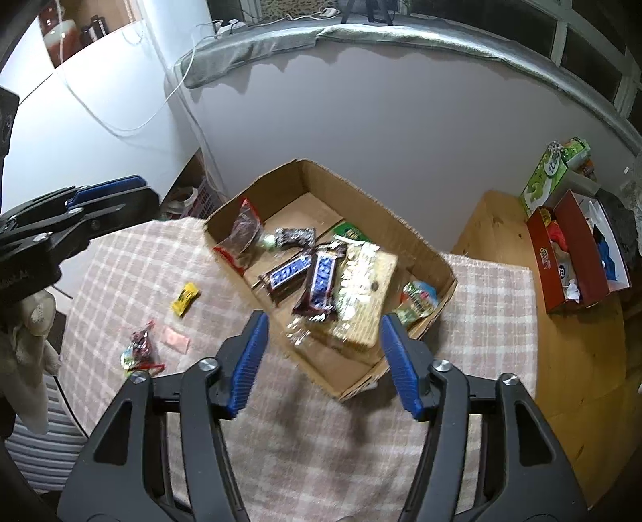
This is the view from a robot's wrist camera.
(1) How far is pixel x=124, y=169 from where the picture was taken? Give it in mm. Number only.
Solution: 448
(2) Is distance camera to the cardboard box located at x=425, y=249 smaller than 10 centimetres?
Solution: Nope
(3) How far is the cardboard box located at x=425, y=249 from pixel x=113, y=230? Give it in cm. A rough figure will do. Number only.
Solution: 26
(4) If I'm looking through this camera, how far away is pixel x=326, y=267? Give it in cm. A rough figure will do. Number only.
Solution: 23
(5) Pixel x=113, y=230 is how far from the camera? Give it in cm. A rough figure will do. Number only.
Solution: 9
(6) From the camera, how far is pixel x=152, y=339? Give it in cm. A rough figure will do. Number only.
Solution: 27
